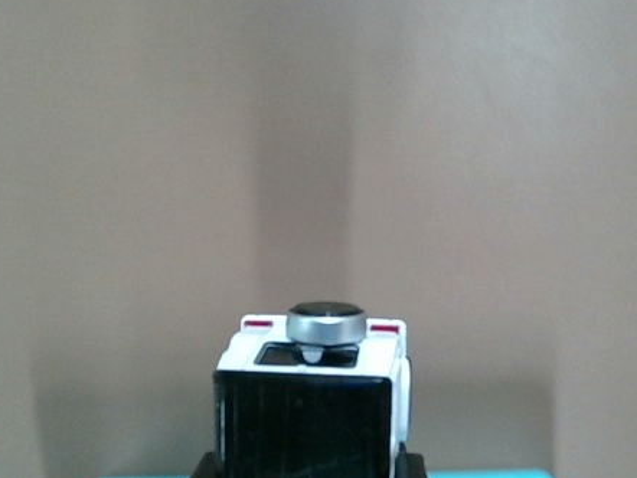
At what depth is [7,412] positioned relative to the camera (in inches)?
13.76

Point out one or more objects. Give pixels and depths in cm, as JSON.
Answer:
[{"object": "white jeep toy", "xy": [312, 431], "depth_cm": 12.1}]

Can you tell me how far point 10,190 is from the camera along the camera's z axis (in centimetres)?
33.6

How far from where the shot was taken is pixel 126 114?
32.5 centimetres

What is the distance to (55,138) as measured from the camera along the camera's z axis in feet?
1.085

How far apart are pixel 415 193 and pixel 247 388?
0.699 ft

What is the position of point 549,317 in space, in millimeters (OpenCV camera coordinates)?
(135, 46, 315)

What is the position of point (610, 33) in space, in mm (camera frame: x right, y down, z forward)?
(157, -111, 299)

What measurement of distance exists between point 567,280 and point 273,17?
220 millimetres

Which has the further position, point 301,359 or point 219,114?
point 219,114

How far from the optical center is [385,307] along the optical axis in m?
0.320

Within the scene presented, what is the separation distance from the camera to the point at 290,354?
0.132m

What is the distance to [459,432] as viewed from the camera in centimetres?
32.3

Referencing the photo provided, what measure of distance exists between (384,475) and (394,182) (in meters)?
0.215

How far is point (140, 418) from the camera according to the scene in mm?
340

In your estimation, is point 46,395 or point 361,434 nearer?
point 361,434

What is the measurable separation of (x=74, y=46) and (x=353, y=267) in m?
0.198

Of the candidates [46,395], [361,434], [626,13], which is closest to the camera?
[361,434]
